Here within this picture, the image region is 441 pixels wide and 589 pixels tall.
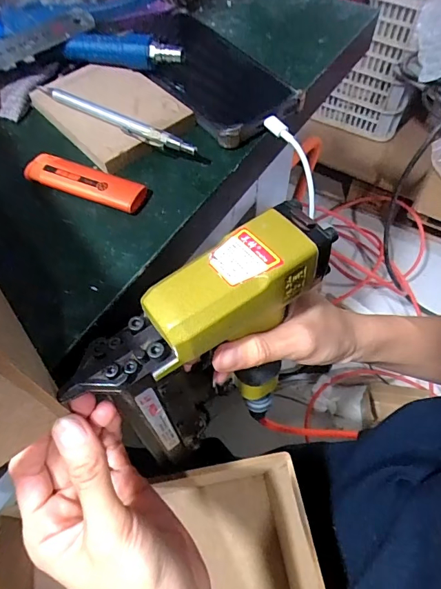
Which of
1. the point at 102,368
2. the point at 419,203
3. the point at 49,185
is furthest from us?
the point at 419,203

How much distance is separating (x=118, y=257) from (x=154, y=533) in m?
0.153

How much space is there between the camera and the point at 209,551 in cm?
37.3

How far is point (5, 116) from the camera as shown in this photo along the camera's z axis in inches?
12.47

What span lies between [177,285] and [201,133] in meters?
0.157

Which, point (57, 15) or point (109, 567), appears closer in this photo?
point (109, 567)

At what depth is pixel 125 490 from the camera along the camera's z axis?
241 millimetres

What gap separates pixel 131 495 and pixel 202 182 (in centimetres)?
20.4

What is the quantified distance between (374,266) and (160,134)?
945 millimetres

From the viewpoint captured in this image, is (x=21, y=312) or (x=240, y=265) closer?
(x=240, y=265)

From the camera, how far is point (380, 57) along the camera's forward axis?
1.030 metres

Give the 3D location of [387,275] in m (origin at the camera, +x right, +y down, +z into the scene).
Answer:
(0.441, -0.050, 1.099)

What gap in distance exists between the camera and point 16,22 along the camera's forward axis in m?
0.345

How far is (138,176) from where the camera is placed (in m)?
0.287

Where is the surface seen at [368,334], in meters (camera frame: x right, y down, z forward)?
(0.105, 0.029, 0.295)

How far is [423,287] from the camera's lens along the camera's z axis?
113.4 centimetres

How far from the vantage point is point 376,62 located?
1.042m

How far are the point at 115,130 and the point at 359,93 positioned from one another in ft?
3.378

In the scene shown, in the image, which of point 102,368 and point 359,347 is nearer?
point 102,368

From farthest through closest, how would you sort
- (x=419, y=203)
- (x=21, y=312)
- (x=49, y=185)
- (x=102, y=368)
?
1. (x=419, y=203)
2. (x=49, y=185)
3. (x=21, y=312)
4. (x=102, y=368)

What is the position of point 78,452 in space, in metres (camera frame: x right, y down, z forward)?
(-0.068, 0.076, 0.200)

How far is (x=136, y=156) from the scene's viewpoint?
287mm

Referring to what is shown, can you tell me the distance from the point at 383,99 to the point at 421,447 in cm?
101.3
